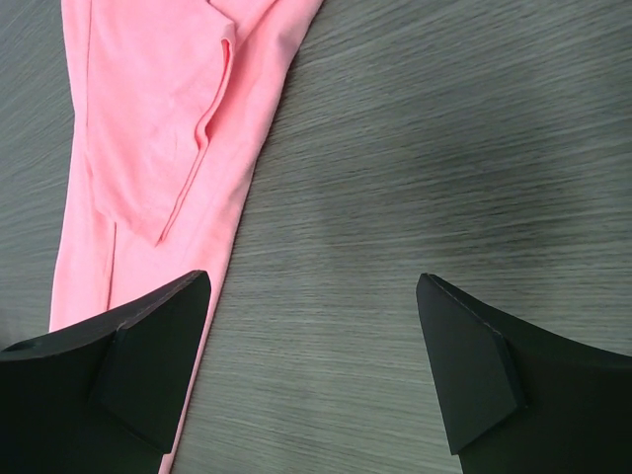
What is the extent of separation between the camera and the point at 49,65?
363 millimetres

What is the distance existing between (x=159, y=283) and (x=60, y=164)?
180 mm

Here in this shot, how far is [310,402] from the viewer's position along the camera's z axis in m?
0.23

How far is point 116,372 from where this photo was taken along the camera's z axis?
83mm

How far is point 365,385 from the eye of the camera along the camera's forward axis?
0.695ft

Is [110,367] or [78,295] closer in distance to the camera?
[110,367]

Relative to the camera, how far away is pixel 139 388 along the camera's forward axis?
94mm

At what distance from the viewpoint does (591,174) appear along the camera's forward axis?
0.477ft

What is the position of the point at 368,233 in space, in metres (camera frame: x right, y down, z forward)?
(0.026, -0.002, 0.200)

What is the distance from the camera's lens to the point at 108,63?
0.943 ft

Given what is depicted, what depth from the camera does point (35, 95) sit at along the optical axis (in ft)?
1.27

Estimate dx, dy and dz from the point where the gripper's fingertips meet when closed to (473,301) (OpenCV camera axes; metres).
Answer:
(0.048, 0.001, -0.039)

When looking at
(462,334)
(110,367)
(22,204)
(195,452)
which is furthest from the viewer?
(22,204)

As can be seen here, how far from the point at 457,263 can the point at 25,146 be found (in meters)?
0.46

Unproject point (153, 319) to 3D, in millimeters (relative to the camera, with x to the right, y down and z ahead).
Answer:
(-43, 22, 101)

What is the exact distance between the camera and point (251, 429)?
0.27 metres

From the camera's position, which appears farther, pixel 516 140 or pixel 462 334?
pixel 516 140

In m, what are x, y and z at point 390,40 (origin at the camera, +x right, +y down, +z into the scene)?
(0.034, -0.092, 0.181)

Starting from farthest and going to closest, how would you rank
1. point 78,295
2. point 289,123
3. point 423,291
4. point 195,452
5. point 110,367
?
point 78,295, point 195,452, point 289,123, point 423,291, point 110,367

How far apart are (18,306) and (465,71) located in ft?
1.85

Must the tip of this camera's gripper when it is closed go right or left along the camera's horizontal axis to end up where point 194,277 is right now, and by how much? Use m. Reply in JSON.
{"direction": "left", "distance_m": 0.040}

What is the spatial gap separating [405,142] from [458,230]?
0.05 m

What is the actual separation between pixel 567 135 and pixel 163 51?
0.25 metres

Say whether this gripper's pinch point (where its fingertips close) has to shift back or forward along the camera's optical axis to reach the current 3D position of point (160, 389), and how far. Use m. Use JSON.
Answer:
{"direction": "back", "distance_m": 0.043}

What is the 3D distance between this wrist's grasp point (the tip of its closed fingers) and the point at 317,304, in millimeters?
77

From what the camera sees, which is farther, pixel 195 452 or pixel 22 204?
pixel 22 204

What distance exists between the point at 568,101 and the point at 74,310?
0.44 m
